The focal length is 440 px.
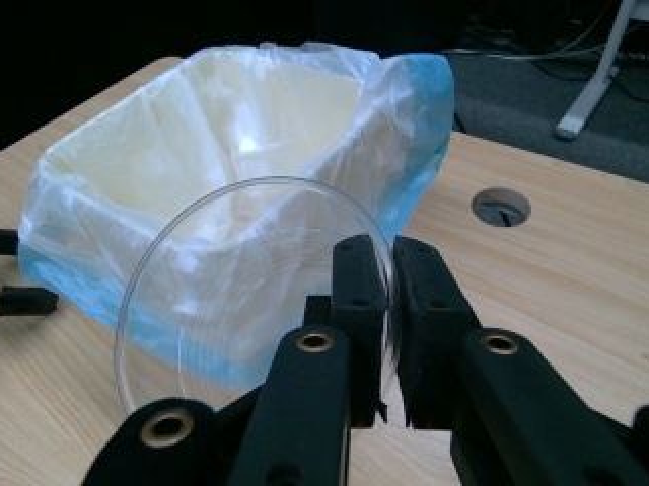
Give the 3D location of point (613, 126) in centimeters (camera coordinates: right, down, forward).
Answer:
(96.8, -39.1, 142.5)

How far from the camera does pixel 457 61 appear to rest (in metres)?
1.820

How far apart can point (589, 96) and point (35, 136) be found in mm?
1624

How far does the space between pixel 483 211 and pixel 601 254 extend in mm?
98

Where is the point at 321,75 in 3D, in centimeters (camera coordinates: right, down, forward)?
(-0.2, -10.7, 28.1)

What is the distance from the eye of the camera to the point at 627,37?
1684 millimetres

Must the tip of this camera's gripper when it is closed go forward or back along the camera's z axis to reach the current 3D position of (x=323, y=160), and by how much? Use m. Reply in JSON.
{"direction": "forward", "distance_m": 0.105}

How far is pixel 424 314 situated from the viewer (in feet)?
0.248

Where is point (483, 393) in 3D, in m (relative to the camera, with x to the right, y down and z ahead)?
(0.023, 0.022, 0.063)

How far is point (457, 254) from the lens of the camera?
1.149ft

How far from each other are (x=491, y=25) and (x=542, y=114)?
2.239 ft

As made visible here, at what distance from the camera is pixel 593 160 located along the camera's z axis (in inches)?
52.44

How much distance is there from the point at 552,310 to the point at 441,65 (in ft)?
0.615

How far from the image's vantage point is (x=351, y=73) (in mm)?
267

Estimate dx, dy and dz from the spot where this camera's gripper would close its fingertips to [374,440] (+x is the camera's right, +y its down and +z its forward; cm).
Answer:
(1.6, 11.3, 15.4)

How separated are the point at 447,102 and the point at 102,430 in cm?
30.0

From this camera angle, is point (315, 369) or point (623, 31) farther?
point (623, 31)

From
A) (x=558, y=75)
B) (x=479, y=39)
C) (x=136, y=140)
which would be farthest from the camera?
(x=479, y=39)

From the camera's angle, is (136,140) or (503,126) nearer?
(136,140)

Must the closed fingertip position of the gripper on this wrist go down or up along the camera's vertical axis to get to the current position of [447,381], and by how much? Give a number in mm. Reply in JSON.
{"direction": "down", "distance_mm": 18}

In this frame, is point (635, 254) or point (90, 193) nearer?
point (90, 193)

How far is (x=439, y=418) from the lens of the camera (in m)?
0.080

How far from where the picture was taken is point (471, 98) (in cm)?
163.7

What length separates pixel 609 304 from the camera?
0.302 m

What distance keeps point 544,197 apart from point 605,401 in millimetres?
183

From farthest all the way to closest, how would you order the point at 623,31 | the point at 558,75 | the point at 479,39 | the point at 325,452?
the point at 479,39
the point at 558,75
the point at 623,31
the point at 325,452

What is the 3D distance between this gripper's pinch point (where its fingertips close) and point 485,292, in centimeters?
23.8
